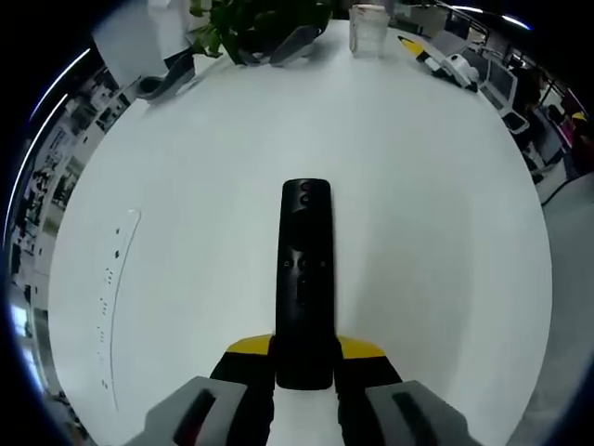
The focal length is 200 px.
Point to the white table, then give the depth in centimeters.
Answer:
[417, 204], 15.0 centimeters

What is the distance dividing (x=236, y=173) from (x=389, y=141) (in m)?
0.16

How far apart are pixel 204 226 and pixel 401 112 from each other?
0.867 ft

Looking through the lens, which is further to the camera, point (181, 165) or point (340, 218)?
point (181, 165)

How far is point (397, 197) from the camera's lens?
0.504 ft

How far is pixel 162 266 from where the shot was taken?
0.481 ft

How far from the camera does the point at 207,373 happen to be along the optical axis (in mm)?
114

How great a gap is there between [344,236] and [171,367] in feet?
0.63

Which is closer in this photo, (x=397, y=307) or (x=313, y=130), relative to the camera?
(x=397, y=307)

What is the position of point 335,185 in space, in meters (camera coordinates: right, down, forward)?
(0.024, -0.044, 0.160)

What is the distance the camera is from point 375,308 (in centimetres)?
12.6

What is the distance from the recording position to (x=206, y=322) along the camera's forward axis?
0.13 m

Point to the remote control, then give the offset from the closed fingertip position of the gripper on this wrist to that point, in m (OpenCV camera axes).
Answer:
[305,282], offset (0.002, -0.024, -0.010)

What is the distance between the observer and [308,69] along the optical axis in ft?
0.82

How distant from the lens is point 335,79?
0.23 metres

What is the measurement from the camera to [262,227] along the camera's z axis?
0.15 m

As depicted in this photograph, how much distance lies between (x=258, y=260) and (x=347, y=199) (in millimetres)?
85

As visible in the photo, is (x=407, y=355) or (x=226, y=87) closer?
(x=407, y=355)

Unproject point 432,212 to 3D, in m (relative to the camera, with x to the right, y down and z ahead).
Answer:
(0.111, -0.023, 0.147)
